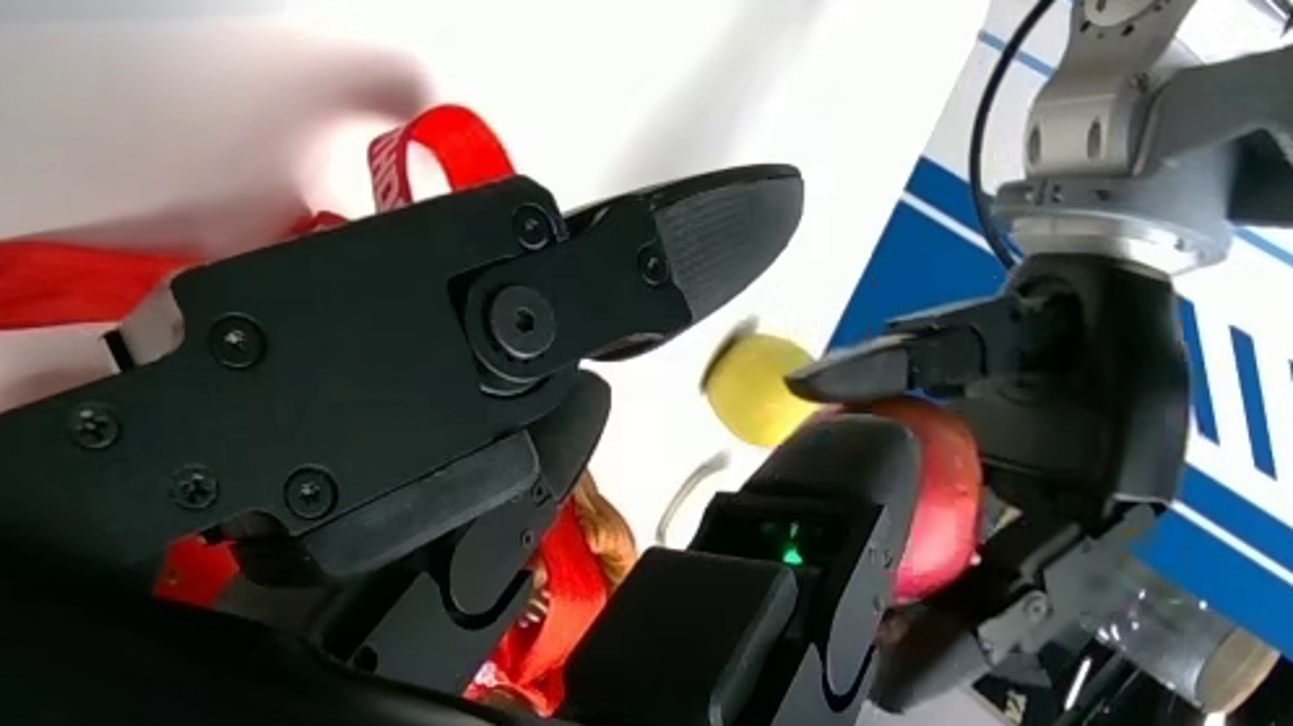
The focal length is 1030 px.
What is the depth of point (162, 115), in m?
0.19
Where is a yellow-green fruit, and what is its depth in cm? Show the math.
Location: (747, 394)
Opposite edges: (723, 424), (801, 347)
Size in the image = sqrt((801 - 723)**2 + (424 - 347)**2) = 110 px
Physical size ~ 5.7 cm
Distance = focal length * physical size / size in the image = 1030 * 5.7 / 110 = 53.4 cm
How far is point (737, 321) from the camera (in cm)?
55.1
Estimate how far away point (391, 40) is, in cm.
22.6
